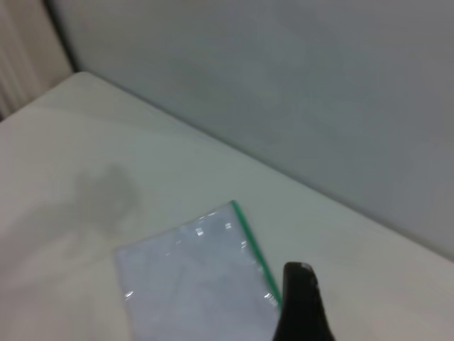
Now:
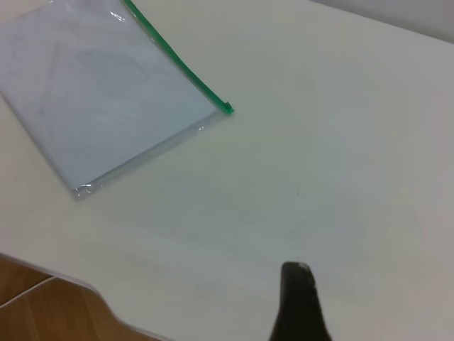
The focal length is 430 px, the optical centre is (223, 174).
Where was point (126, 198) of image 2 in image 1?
out of view
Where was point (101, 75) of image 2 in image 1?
[206, 313]
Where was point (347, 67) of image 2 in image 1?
out of view
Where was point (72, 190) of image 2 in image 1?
out of view
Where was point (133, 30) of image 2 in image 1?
[246, 266]
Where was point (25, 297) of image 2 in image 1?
out of view
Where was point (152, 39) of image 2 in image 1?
[261, 279]
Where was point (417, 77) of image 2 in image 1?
out of view
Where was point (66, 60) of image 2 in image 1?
[181, 290]
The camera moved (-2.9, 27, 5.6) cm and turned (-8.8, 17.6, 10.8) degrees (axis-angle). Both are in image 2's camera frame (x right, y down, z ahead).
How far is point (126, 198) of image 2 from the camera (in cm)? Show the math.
Same point in image 1: out of view, so can't triangulate
Depth ~ 51.3 cm
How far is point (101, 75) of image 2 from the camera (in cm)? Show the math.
Same point in image 1: (206, 313)
Lens distortion: small
Corrected for the turn = (206, 313) rotated by (8.8, -17.6, -10.8) degrees = (93, 261)
Shift in y = 261 - 75 = 186 px
Pixels from centre = 261 - 174 = 87 px
Depth = (focal length * move down - pixels from centre * move ahead) / shift = (430 * 27 - 87 * 5.6) / 186 = (11610 - 487.2) / 186 = 11122.8 / 186 = 59.8 cm
